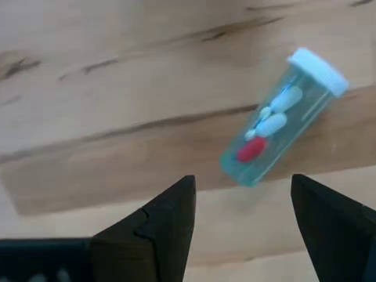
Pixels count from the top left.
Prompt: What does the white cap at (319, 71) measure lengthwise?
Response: 3.0 centimeters.

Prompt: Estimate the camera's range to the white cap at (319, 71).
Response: 11.2 centimeters.

